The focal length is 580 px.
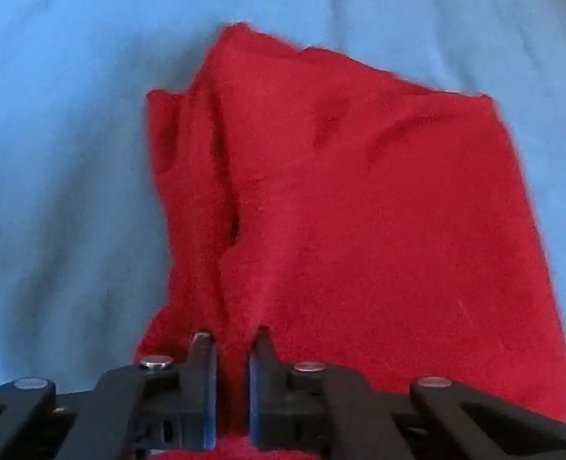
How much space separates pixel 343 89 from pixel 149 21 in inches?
5.15

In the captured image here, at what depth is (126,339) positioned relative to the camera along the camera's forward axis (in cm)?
21.7

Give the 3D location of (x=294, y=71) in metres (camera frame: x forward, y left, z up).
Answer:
(0.293, -0.007, 0.083)

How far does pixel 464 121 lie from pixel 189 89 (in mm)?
144

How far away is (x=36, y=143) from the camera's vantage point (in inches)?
9.78

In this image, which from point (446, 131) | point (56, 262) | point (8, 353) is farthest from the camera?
point (446, 131)

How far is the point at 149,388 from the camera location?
0.102 metres

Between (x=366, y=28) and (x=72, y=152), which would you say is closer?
(x=72, y=152)

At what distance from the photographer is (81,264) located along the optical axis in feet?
0.743

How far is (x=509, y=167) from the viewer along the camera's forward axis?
10.59 inches

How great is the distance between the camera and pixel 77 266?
0.738 feet

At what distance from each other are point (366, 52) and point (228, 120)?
0.644 feet

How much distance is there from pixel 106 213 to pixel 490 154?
0.187 m

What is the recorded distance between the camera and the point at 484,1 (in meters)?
0.572

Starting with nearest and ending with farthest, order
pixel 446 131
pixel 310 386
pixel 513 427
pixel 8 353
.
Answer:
pixel 513 427
pixel 310 386
pixel 8 353
pixel 446 131

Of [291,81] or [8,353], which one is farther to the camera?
[291,81]

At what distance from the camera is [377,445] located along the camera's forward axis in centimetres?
7.8

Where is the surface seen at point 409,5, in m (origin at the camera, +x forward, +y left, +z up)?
(0.485, -0.118, 0.203)

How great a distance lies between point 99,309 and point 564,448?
0.185 meters

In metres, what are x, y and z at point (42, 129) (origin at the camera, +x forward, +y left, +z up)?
(0.254, 0.115, 0.048)

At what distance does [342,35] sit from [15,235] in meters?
0.283

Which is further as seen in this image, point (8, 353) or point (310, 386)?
point (8, 353)

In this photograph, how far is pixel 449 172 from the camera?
257mm
